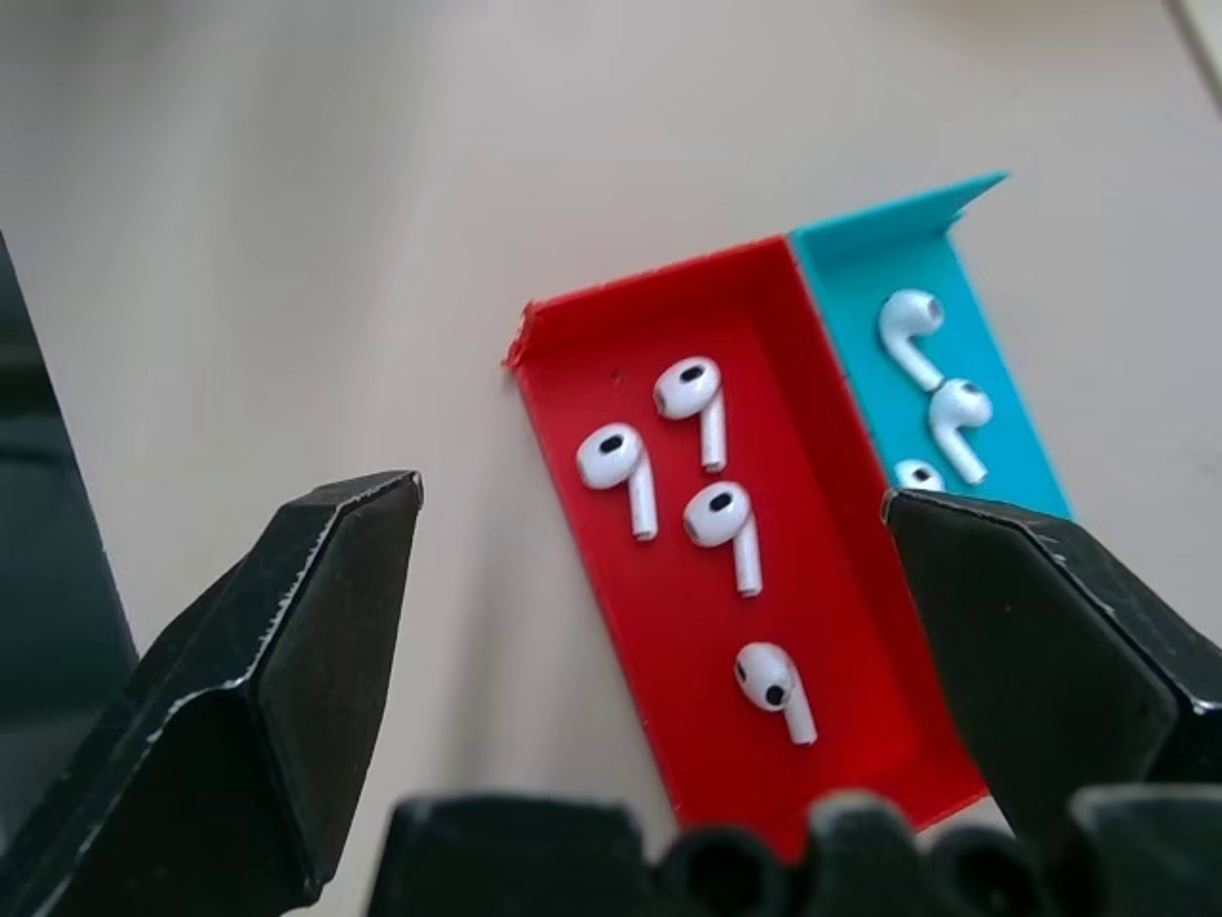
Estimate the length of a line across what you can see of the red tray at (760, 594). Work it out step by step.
Real span: about 14.2 cm
Edge pixels: (642, 276), (833, 788)
Apparent span = sqrt((833 - 642)^2 + (788 - 276)^2) = 546 px
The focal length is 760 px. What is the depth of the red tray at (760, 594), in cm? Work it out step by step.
Distance from the camera = focal length * real span / apparent span = 760 * 14.2 / 546 = 19.8 cm
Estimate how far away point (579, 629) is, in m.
0.196
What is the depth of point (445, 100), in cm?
21.7
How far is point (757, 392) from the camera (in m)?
0.214
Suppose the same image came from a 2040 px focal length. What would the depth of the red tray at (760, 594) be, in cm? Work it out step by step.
Distance from the camera = focal length * real span / apparent span = 2040 * 14.2 / 546 = 53.1 cm
